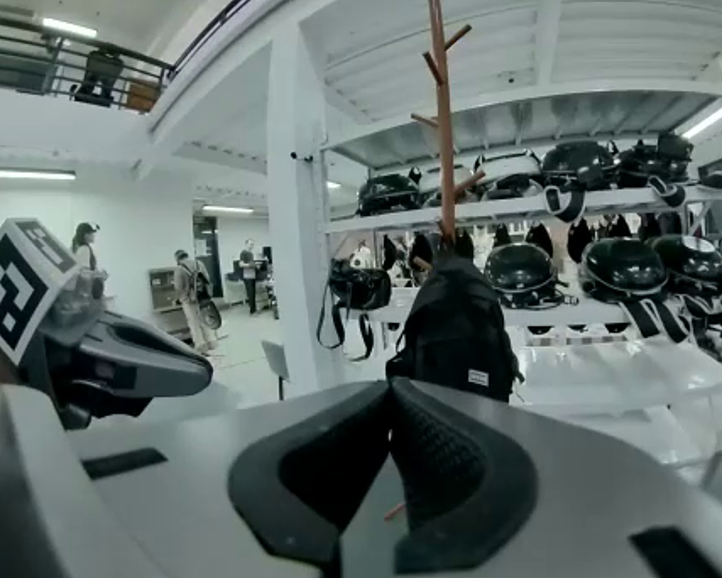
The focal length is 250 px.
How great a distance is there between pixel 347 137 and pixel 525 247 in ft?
3.28

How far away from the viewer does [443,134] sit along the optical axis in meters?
0.54

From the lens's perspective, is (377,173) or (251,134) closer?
(377,173)

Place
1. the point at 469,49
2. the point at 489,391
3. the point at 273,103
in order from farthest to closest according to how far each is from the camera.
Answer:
the point at 469,49 > the point at 273,103 > the point at 489,391

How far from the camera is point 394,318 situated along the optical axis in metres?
1.14

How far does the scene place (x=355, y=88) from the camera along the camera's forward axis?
2140 mm

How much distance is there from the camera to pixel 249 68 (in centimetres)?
141.8

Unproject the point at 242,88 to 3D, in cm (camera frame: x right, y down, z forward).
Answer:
(-104.6, -161.1, 167.4)

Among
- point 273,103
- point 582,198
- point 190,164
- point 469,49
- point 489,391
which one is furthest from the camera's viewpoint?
point 190,164

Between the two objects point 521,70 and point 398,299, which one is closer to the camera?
point 398,299

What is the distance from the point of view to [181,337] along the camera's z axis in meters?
3.88

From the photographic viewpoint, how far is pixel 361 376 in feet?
5.00

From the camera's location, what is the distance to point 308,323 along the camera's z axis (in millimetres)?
1289

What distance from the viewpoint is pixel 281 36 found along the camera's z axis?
3.622 ft

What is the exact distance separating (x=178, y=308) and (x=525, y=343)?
185.96 inches

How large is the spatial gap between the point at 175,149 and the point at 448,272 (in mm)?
3611

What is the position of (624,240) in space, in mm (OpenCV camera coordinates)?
(1119, -171, 740)

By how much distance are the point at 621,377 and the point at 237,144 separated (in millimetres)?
4372

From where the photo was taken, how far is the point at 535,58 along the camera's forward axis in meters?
1.35

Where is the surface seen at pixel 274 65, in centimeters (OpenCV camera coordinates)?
(-56.0, -129.2, 115.5)

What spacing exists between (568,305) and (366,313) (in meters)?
0.87

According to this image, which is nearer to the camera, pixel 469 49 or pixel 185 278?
pixel 469 49

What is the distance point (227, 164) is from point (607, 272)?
4432mm
